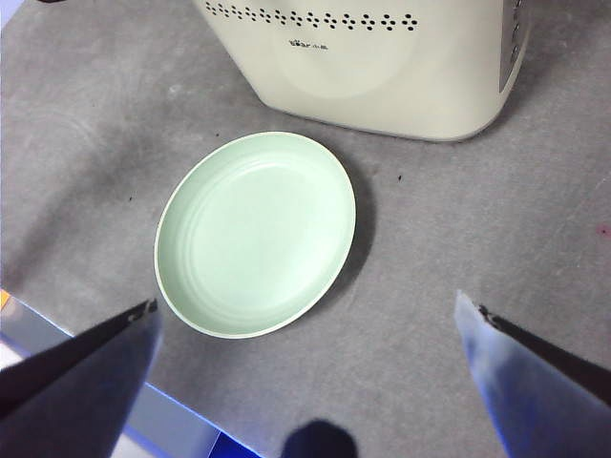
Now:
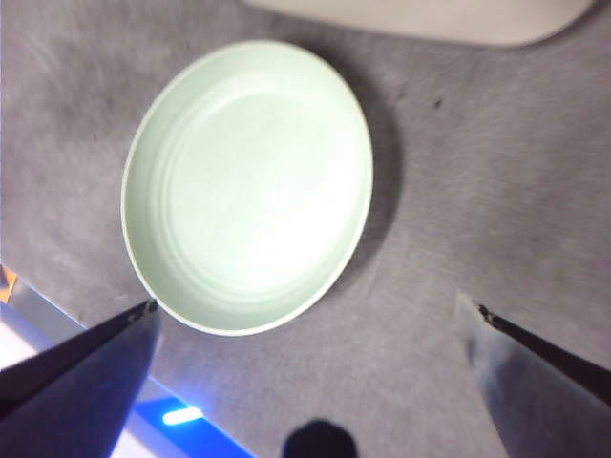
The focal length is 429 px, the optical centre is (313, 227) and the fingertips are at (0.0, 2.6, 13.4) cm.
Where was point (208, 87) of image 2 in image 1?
[234, 161]
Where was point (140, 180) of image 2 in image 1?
[171, 227]
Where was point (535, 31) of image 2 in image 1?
[461, 132]
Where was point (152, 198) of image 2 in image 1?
[179, 241]
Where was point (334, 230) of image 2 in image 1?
[325, 261]
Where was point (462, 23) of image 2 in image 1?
[415, 125]
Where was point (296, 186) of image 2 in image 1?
[296, 231]
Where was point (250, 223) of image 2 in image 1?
[258, 259]
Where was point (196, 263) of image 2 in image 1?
[211, 292]
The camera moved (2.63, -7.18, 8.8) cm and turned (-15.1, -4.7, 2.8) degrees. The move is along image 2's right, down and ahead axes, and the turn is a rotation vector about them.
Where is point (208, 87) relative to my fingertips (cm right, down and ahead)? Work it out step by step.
Match in image 1: (234, 161)
Lens distortion: small
With the camera's turn undone = (234, 161) rotated by (15.1, 4.7, -2.8) degrees = (259, 43)
Shift in x = 259 - 208 = 51 px
Pixels from centre = 259 - 313 = -54 px
Depth = (focal length · move right - pixels from centre · move ahead) / shift = (429 · 2.63 - (-54) · 8.8) / 51 = (1128.27 - (-475.2)) / 51 = 1603.47 / 51 = 31.4 cm
Right of the camera = (x - centre x) · depth / focal length = (208 - 313) · 31.4 / 429 = -7.7 cm
Down from the camera = (y - centre y) · depth / focal length = (87 - 227) · 31.4 / 429 = -10.2 cm
From the fingertips = (right, down, depth) - fingertips = (-7.7, -10.2, 31.4) - (0.0, 2.6, 13.4) = (-7.7, -12.8, 18.0) cm
Between the fingers? no
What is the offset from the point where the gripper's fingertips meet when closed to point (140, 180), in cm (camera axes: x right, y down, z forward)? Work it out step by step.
Match in image 1: (171, 227)
Lens distortion: small
With the camera's turn undone = (171, 227) rotated by (15.1, 4.7, -2.8) degrees = (203, 119)
Shift in x = 203 - 140 = 63 px
Pixels from centre = 203 - 313 = -110 px
Depth = (focal length · move right - pixels from centre · move ahead) / shift = (429 · 2.63 - (-110) · 8.8) / 63 = (1128.27 - (-968)) / 63 = 2096.27 / 63 = 33.3 cm
Right of the camera = (x - centre x) · depth / focal length = (140 - 313) · 33.3 / 429 = -13.4 cm
Down from the camera = (y - centre y) · depth / focal length = (180 - 227) · 33.3 / 429 = -3.6 cm
From the fingertips = (right, down, depth) - fingertips = (-13.4, -3.6, 33.3) - (0.0, 2.6, 13.4) = (-13.4, -6.2, 19.9) cm
Between the fingers? no
